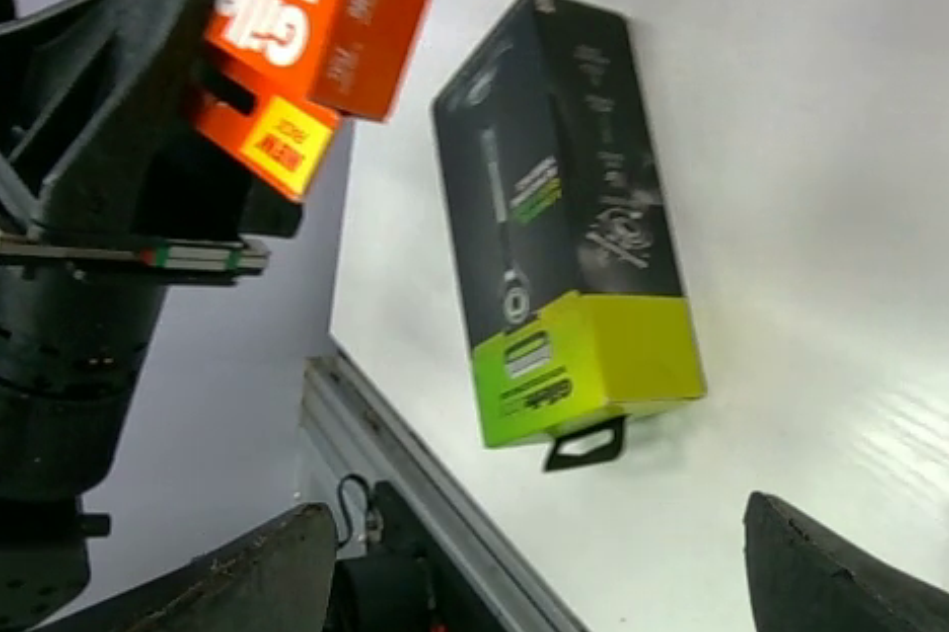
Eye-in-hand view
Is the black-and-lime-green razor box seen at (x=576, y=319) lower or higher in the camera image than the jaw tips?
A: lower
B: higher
B
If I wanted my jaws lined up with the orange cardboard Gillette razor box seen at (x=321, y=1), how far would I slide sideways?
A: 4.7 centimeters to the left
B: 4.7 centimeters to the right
A
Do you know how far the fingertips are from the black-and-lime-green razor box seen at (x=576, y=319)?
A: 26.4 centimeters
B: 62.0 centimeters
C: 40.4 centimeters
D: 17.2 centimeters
D
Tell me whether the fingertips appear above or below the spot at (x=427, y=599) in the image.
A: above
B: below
A
